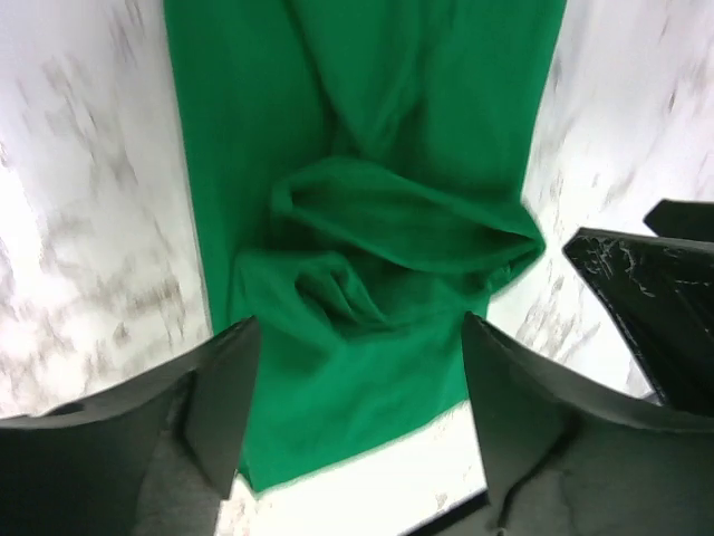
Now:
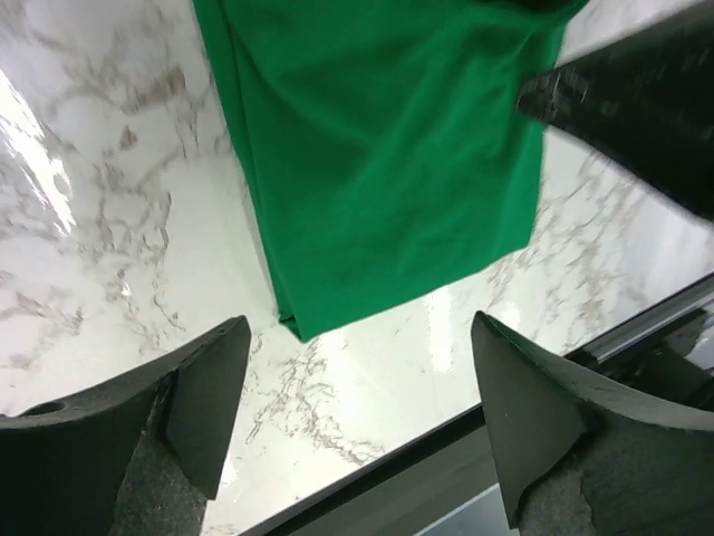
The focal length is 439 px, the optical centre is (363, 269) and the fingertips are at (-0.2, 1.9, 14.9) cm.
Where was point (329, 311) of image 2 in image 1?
[284, 468]
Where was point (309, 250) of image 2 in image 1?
[271, 425]
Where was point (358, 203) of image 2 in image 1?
[318, 388]
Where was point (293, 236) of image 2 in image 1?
[258, 415]
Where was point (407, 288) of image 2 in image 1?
[356, 447]
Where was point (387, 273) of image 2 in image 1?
[338, 439]
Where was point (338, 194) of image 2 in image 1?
[301, 383]
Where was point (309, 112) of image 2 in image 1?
[284, 321]
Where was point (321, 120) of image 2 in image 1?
[294, 327]
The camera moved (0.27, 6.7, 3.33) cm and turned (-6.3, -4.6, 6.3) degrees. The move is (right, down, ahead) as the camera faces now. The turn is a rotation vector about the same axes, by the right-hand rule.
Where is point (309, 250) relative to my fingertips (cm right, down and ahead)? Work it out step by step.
Match in image 1: (271, 425)
Lens distortion: small
With the camera's turn undone = (271, 425) rotated by (6.3, 4.6, -6.3) degrees = (324, 378)
Parallax in y = 378 - 250 = 128 px
Pixels from centre = 378 - 269 = 109 px
Depth = (focal length × move down - pixels from centre × move ahead) / parallax = (439 × 6.7 - 109 × 3.33) / 128 = (2941.3 - 362.97) / 128 = 2578.33 / 128 = 20.1 cm
Right of the camera = (x - centre x) × depth / focal length = (309 - 363) × 20.1 / 439 = -2.5 cm
Down from the camera = (y - centre y) × depth / focal length = (250 - 269) × 20.1 / 439 = -0.9 cm
Offset = (right, down, depth) - fingertips = (-2.5, -0.9, 20.1) - (-0.2, 1.9, 14.9) = (-2.3, -2.8, 5.2) cm
Between the fingers? no
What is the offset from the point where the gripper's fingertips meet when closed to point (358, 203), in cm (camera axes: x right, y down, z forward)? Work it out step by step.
Match in image 1: (318, 388)
Lens distortion: small
With the camera's turn undone = (318, 388) rotated by (6.3, 4.6, -6.3) degrees = (364, 339)
Parallax in y = 339 - 203 = 136 px
Pixels from centre = 339 - 269 = 70 px
Depth = (focal length × move down - pixels from centre × move ahead) / parallax = (439 × 6.7 - 70 × 3.33) / 136 = (2941.3 - 233.1) / 136 = 2708.2 / 136 = 19.9 cm
Right of the camera = (x - centre x) × depth / focal length = (358 - 363) × 19.9 / 439 = -0.2 cm
Down from the camera = (y - centre y) × depth / focal length = (203 - 269) × 19.9 / 439 = -3.0 cm
Offset = (right, down, depth) - fingertips = (-0.2, -3.0, 19.9) - (-0.2, 1.9, 14.9) = (0.0, -4.9, 5.0) cm
Between the fingers? no
